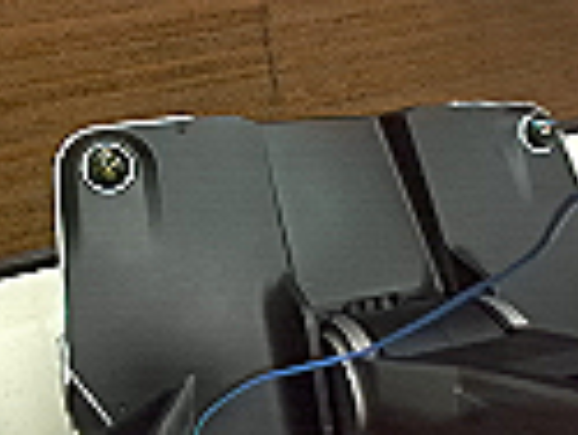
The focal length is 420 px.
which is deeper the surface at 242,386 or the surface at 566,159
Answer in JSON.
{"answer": "surface at 566,159"}

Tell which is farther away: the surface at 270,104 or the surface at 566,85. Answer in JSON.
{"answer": "surface at 566,85"}

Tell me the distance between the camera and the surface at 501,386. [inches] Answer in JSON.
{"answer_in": 9.1}

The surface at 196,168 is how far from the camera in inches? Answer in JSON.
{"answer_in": 18.0}

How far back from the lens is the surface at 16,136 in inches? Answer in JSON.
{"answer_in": 25.5}

